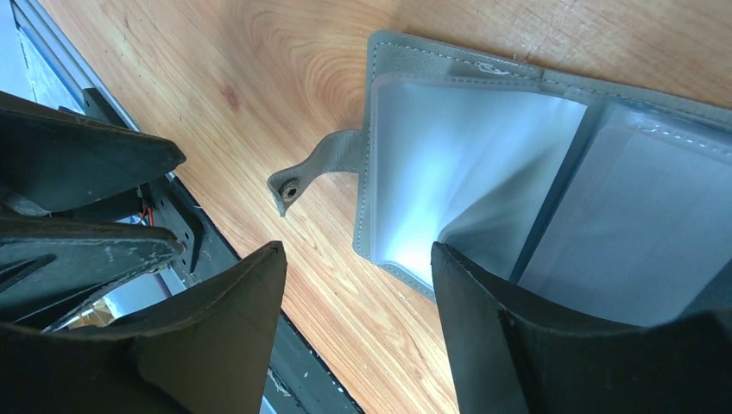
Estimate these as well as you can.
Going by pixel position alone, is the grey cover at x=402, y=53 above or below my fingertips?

In the photo, the grey cover at x=402, y=53 is above the fingertips.

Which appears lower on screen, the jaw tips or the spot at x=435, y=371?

In the image, the spot at x=435, y=371 appears lower than the jaw tips.

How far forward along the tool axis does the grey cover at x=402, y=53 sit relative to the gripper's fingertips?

Something like 1.7 inches.

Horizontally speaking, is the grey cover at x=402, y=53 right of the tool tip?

Yes

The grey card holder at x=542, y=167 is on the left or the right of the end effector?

Right.

